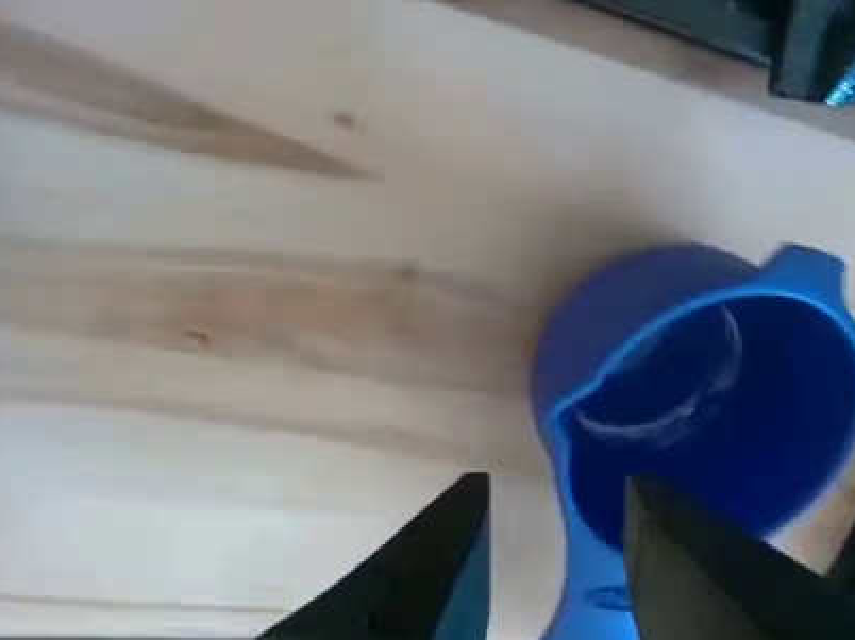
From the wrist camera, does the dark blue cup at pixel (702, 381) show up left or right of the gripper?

Right

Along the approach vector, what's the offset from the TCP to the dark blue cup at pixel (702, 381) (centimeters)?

7.7cm

